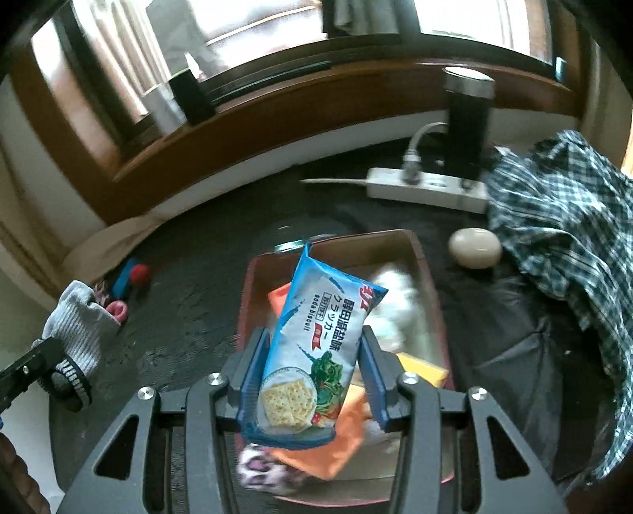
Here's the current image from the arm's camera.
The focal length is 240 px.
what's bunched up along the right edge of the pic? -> a dark checkered cloth
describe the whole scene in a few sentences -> A black two-jawed gripper is holding a blue and white food packet with noodles and greens pictured on it, above a bin with orange and white items inside. Around the bin on the dark surface are a white power strip, a pale rounded object, a checkered cloth and a grey knit item. A curved wooden window frame runs along the back.
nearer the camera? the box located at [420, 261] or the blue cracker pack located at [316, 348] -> The blue cracker pack.
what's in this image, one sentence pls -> A gripper holds a blue and white food packet over a bin of assorted items on a dark surface by a curved window.
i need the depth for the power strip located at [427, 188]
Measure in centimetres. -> 30.4 centimeters.
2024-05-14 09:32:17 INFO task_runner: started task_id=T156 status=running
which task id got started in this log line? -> T156
